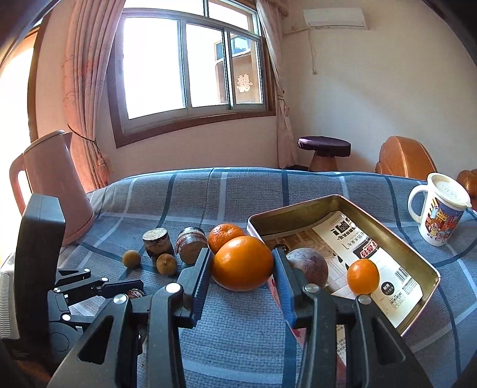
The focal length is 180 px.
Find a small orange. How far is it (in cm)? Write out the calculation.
Location: (222, 233)
Edge pixels: (208, 244), (237, 226)
Apparent span = sqrt((237 - 208)^2 + (244 - 226)^2) = 34 px
Real span: about 4.1 cm
Depth = focal length * real span / apparent span = 180 * 4.1 / 34 = 21.7 cm
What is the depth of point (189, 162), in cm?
134.2
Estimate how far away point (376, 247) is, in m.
0.188
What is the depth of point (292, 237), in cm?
24.4
